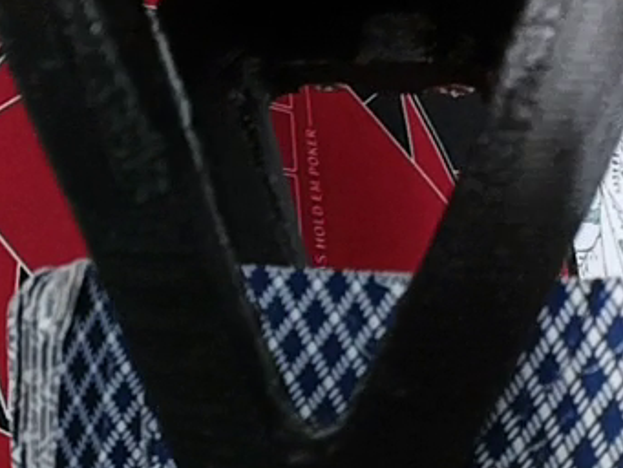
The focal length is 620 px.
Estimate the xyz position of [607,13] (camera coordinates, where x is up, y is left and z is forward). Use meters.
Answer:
(0.017, -0.023, 0.043)

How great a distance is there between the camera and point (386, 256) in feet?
1.027

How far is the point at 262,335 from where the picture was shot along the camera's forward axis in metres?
0.057

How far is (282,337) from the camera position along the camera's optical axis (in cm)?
6.2

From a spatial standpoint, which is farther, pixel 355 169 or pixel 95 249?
pixel 355 169

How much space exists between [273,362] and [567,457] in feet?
0.094

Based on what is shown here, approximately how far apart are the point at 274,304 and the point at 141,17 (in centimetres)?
3.1

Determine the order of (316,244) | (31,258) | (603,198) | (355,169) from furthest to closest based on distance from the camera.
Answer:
(603,198), (355,169), (316,244), (31,258)

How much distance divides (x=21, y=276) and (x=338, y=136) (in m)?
0.179

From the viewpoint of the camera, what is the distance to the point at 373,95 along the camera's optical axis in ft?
1.155

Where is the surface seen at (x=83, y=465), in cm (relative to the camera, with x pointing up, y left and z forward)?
(-2.6, 2.6, 6.5)

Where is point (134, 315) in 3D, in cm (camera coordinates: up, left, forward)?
(-0.8, 1.7, 5.6)

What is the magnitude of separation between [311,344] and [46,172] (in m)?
0.211

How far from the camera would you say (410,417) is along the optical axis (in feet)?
0.175

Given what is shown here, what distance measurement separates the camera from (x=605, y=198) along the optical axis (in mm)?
459

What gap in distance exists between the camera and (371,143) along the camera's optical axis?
0.338m

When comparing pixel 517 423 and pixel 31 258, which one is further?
pixel 31 258

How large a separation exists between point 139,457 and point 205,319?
0.076 feet

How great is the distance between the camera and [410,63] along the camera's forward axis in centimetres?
7.8

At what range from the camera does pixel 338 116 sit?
333 mm

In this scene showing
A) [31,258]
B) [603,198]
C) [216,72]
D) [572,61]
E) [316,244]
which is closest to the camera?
[572,61]
